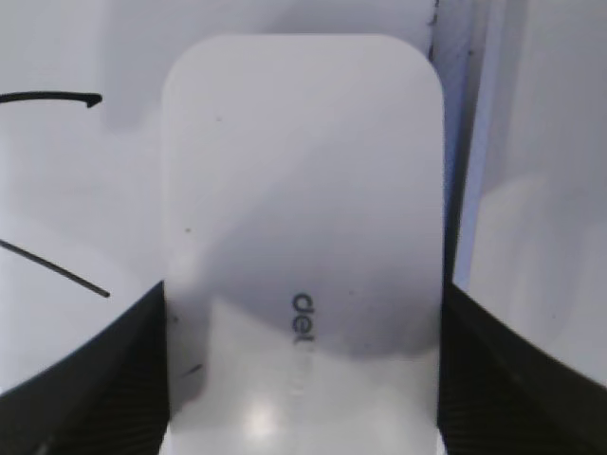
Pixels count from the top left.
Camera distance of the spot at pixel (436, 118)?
9.8 centimetres
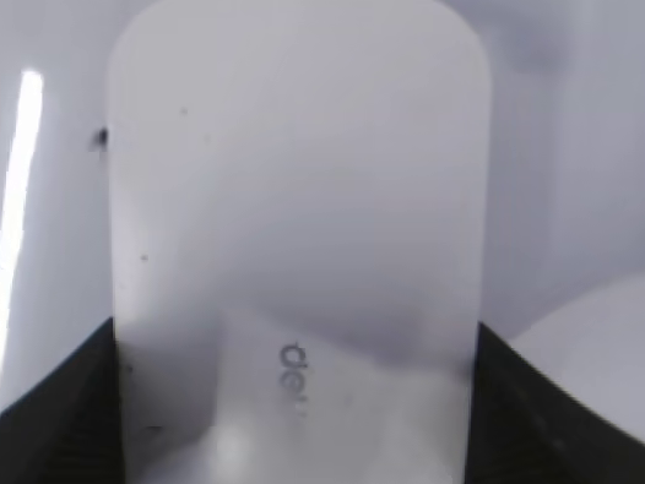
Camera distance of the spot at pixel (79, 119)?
12.3 centimetres
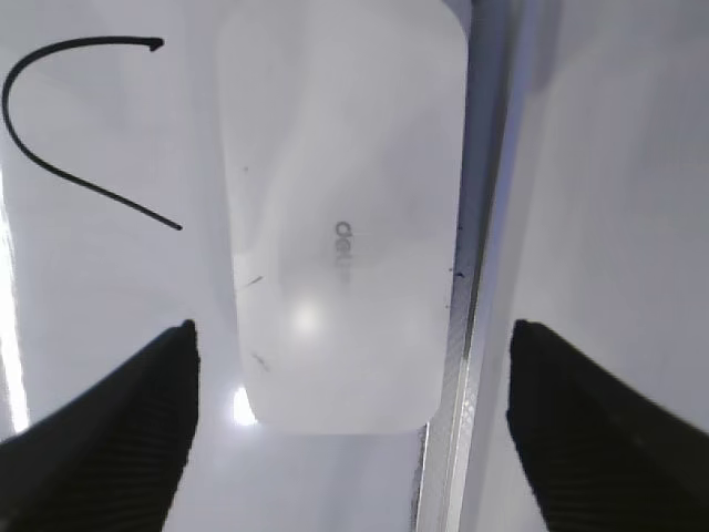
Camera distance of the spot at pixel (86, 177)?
17.5 centimetres
